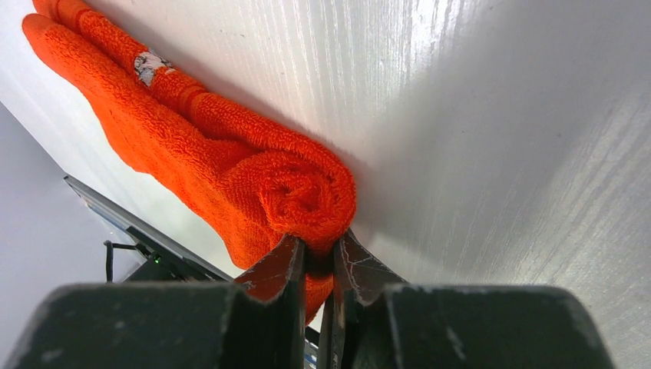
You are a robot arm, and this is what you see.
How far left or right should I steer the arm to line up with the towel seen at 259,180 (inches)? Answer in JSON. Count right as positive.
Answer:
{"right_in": -1.0}
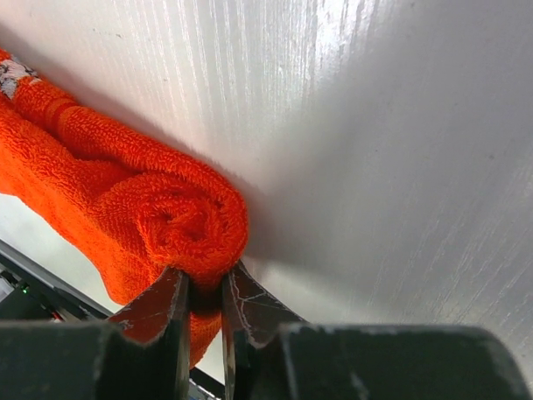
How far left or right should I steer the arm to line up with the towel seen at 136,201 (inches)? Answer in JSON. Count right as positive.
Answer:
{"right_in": -1.0}
